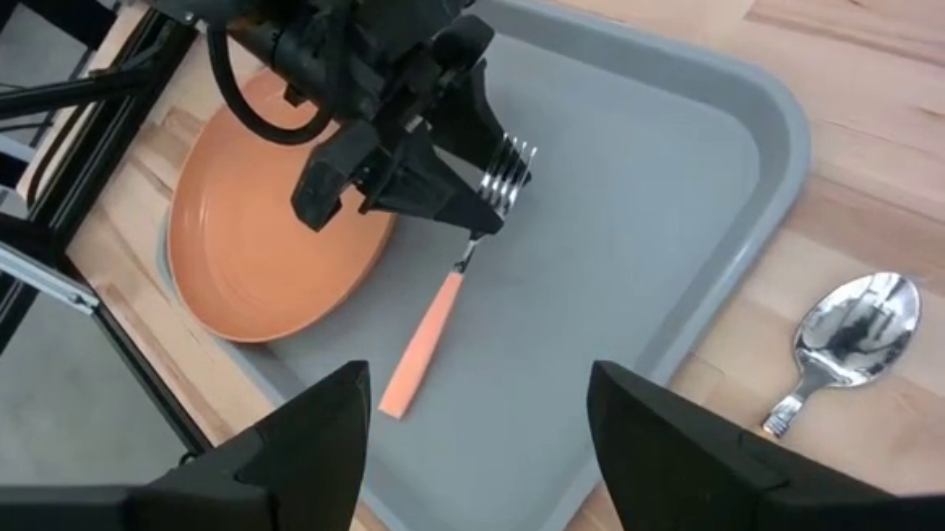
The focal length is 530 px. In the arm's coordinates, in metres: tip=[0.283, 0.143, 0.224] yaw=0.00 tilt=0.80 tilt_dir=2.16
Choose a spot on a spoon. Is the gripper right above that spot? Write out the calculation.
Spoon: at (845, 338)
Spot straight below the gripper: (644, 424)
Gap right in the picture: about 0.103 m
Gap up in the picture: about 0.042 m
Picture right, in the arm's axes = (cos(yaw), sin(yaw)) = (cos(0.00), sin(0.00)) = (1.000, 0.000)
Picture up, in the arm's axes = (-sin(yaw), cos(yaw)) = (0.000, 1.000)
Move = gap right * picture right + gap up * picture up = 0.103 * (1.000, 0.000) + 0.042 * (0.000, 1.000) = (0.103, 0.042) m
Goal = tip + move = (0.283, 0.143) + (0.103, 0.042) = (0.386, 0.185) m
Distance to move = sqrt(0.103^2 + 0.042^2) = 0.111 m
Lined up (within 0.02 m)? 0.111 >= 0.02, so no
